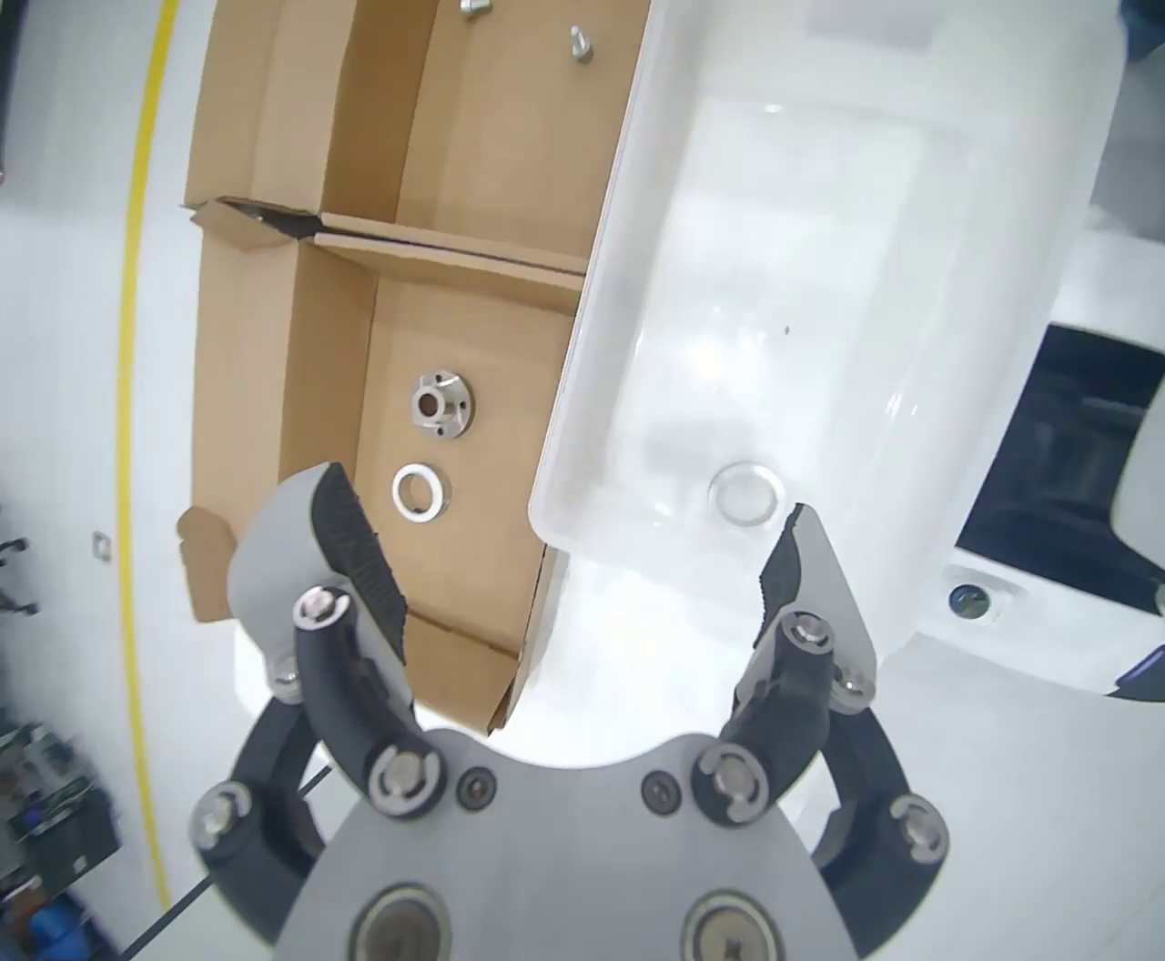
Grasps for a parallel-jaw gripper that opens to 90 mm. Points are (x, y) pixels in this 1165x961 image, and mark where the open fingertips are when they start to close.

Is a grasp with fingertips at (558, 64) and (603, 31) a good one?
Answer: Yes

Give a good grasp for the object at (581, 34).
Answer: [[562, 41], [605, 50]]

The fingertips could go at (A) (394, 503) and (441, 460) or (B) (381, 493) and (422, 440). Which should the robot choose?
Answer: A

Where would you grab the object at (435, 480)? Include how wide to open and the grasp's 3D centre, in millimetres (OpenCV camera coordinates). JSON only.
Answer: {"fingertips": [[410, 451], [436, 530]], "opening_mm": 72, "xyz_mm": [-124, 5, 375]}

